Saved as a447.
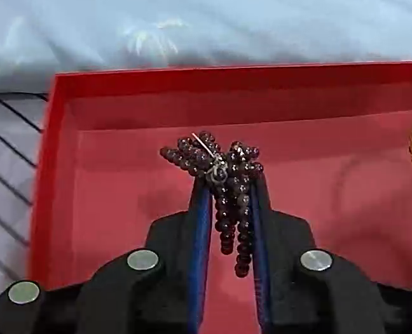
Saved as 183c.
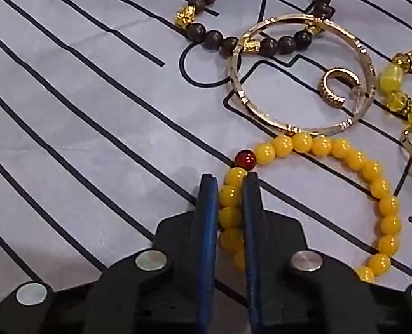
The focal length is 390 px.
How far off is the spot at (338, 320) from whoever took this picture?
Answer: 6.3cm
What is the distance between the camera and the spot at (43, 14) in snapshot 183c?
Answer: 16.5cm
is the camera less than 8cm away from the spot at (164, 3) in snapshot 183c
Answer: no
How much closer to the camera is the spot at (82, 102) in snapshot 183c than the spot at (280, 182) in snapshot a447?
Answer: 5.9cm
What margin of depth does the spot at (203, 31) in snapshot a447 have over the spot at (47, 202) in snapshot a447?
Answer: 4.6cm
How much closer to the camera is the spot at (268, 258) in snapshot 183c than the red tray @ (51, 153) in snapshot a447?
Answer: 7.9cm
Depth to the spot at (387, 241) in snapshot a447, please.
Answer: 19.2cm
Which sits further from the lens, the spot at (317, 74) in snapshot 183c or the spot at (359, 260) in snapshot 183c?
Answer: the spot at (317, 74) in snapshot 183c
